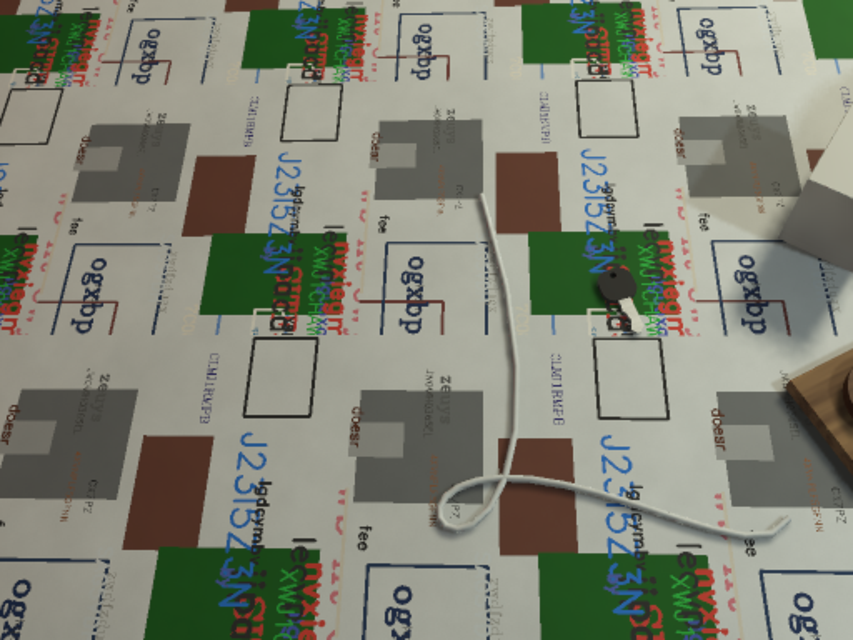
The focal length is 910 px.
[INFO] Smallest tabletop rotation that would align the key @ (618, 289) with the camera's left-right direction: 74 degrees
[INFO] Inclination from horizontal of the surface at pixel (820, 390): 0 degrees
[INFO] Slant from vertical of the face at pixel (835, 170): 90 degrees
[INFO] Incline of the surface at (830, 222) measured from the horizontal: 90 degrees
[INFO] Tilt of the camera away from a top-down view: 29 degrees
